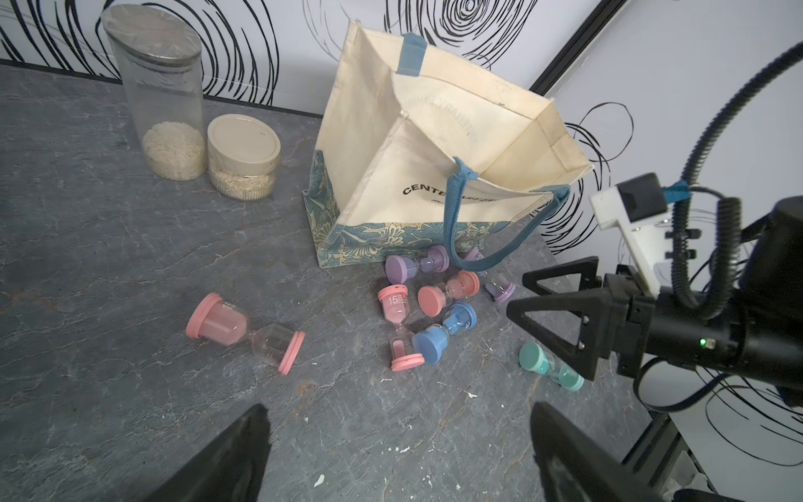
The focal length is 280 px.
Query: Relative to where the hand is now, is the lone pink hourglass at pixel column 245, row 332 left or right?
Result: left
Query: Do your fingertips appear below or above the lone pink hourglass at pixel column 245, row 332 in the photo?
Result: below
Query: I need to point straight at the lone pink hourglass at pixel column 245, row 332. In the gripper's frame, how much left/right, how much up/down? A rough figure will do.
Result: left by 17 centimetres, down by 12 centimetres
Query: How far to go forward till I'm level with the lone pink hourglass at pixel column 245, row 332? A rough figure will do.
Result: 18 centimetres
